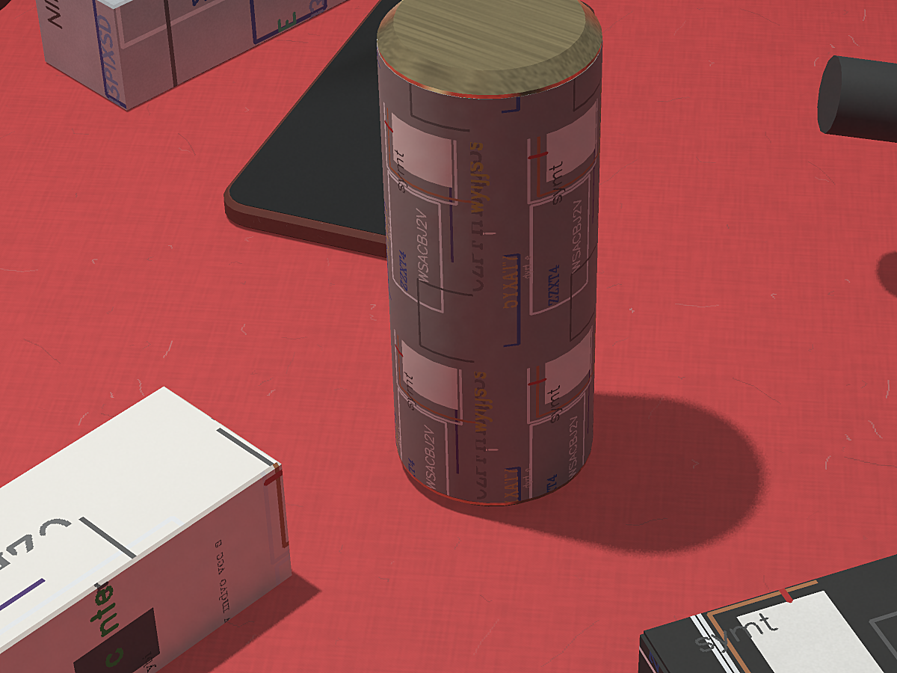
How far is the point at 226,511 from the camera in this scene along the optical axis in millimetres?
535

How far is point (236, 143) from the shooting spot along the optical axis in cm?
72.4

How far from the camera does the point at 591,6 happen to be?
0.788m

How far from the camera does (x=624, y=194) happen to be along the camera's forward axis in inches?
27.44

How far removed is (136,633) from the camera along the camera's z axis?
0.529 metres

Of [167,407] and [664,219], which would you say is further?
[664,219]

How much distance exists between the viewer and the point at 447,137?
51.2 centimetres

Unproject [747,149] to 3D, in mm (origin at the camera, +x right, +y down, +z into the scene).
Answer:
(96, -60, 715)

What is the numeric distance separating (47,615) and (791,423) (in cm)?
21.7

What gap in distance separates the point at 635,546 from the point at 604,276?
0.116 m

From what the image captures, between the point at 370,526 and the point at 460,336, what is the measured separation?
0.212ft

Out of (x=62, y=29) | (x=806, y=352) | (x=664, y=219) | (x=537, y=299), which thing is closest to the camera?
(x=537, y=299)

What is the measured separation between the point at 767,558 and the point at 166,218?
0.229m

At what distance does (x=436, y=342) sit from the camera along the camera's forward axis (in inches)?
21.73

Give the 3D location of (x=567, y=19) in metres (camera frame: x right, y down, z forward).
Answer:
(0.028, -0.074, 0.520)

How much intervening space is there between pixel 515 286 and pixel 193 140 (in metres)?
0.220

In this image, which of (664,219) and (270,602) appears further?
(664,219)

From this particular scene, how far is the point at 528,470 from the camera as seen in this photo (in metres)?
0.575

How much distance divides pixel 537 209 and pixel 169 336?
0.161m

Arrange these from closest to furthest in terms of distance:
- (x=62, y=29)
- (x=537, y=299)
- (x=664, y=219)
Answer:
(x=537, y=299) < (x=664, y=219) < (x=62, y=29)

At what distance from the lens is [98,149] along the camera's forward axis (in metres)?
0.723

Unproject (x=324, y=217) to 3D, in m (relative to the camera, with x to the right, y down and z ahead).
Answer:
(-0.038, -0.036, 0.677)
